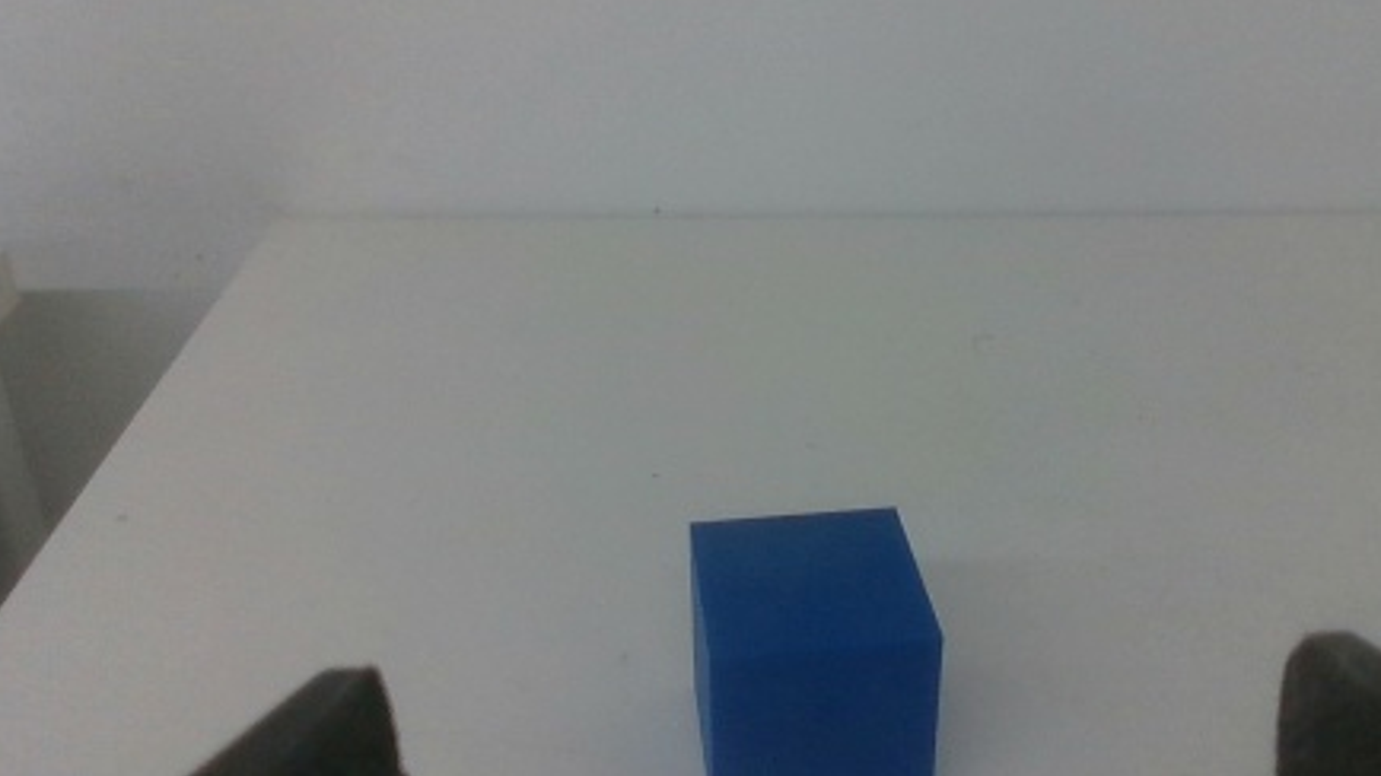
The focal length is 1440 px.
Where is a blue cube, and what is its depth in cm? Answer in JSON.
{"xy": [813, 666], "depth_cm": 30.7}
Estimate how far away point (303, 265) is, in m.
0.609
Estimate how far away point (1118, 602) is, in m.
0.405
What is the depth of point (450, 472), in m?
0.465
